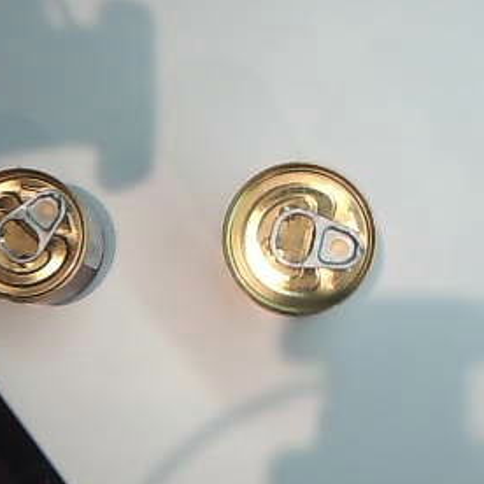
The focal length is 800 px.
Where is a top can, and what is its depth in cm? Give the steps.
Position in the image: (297, 237)
Edge pixels: (245, 291), (352, 184)
Apparent size = √((352 - 245)² + (291 - 184)²) = 151 px
True size ≈ 5.3 cm
Depth = focal length · true size / apparent size = 800 · 5.3 / 151 = 28.1 cm
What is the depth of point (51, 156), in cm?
35.7
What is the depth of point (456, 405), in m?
0.34
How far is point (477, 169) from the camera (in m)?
0.35
